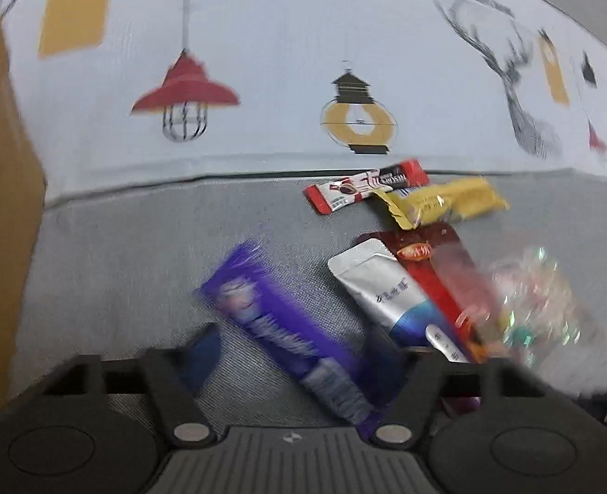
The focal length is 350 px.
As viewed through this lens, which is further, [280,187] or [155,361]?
[280,187]

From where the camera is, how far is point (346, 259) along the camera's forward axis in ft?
0.617

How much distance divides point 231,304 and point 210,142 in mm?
119

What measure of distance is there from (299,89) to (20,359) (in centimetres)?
25.8

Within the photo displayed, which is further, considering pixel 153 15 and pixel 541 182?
pixel 541 182

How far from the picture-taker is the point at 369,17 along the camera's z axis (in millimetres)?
264

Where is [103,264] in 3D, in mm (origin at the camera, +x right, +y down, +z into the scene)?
(-112, 10, 169)

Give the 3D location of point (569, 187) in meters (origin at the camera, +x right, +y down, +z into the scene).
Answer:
(0.319, -0.071, 0.315)

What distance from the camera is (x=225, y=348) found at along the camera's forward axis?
0.156 meters

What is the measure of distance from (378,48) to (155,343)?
0.289 m

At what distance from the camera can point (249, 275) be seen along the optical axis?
6.63 inches

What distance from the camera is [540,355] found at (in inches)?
6.84

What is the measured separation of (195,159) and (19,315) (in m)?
0.150

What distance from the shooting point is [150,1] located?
20.1 cm

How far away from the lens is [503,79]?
321mm

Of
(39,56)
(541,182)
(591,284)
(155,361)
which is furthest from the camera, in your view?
(541,182)

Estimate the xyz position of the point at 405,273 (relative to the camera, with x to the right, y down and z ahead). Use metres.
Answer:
(0.057, 0.015, 0.186)

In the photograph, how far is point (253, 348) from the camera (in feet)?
0.523

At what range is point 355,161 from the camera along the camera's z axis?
0.248 metres

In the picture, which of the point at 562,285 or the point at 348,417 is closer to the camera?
the point at 348,417

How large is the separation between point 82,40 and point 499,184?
0.381 meters

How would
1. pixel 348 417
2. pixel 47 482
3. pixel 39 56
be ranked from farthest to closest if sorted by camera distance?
pixel 39 56 > pixel 348 417 > pixel 47 482

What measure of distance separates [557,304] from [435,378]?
195mm
